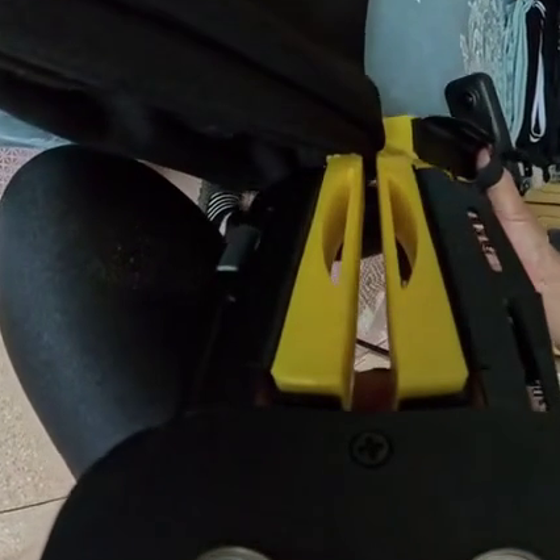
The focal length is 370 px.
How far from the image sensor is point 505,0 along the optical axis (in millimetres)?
825

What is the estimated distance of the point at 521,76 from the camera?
2.808 ft

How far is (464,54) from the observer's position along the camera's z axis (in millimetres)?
622

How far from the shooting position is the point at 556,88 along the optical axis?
2.634 ft

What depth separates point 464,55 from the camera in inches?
24.54
